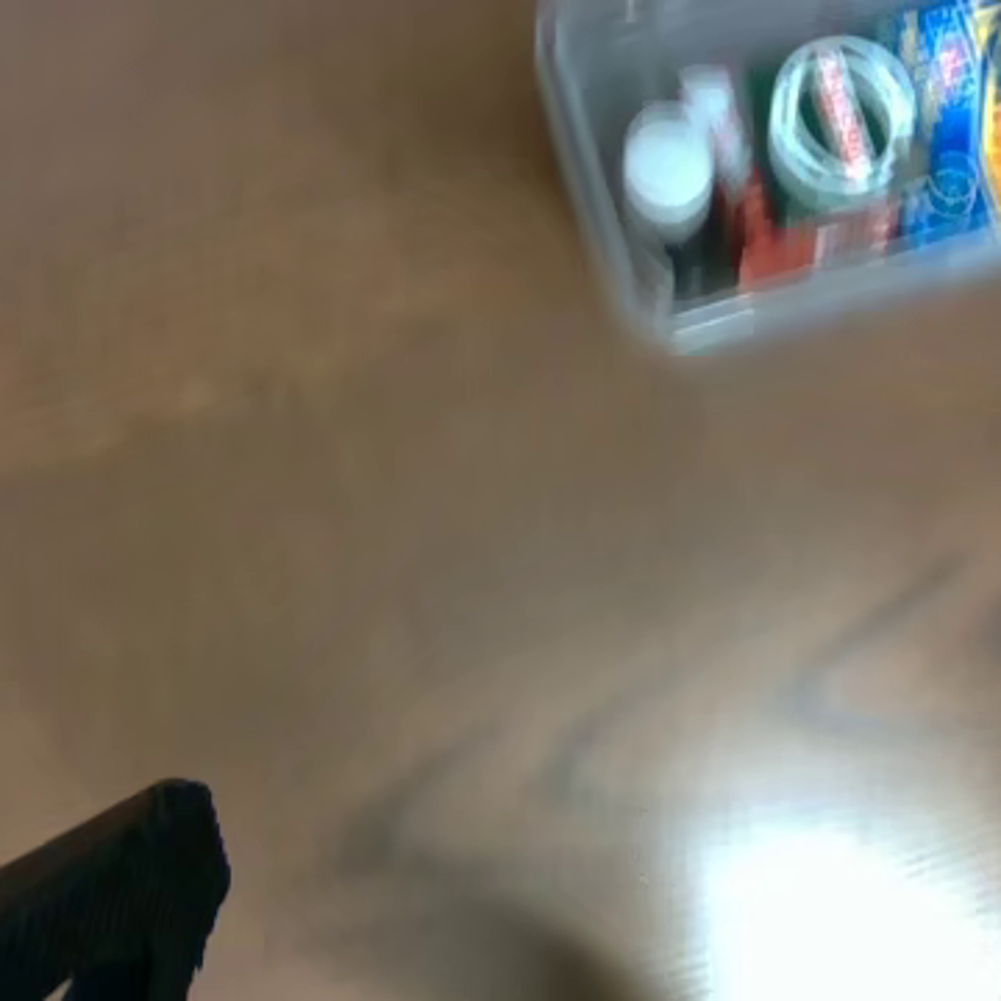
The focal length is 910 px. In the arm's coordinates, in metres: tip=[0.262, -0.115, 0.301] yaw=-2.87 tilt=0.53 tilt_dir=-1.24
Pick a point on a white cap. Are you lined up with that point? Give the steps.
White cap: pixel (665, 168)
Going straight down, the gripper lands at: (650, 627)
Error right in the picture ≈ 0.006 m
Error up in the picture ≈ 0.159 m
Picture right, in the arm's axes = (cos(yaw), sin(yaw)) = (cos(-2.87), sin(-2.87)) = (-0.963, -0.268)
Picture up, in the arm's axes = (-sin(yaw), cos(yaw)) = (0.268, -0.963)
Move = error right × picture right + error up × picture up = 0.006 × (-0.963, -0.268) + 0.159 × (0.268, -0.963) = (0.037, -0.155) m
Target = tip + move = (0.262, -0.115) + (0.037, -0.155) = (0.299, -0.270) m
Length of the move = √(0.037² + (-0.155)²) = 0.159 m
Lined up (within 0.02 m)? 0.159 ≥ 0.02, so no
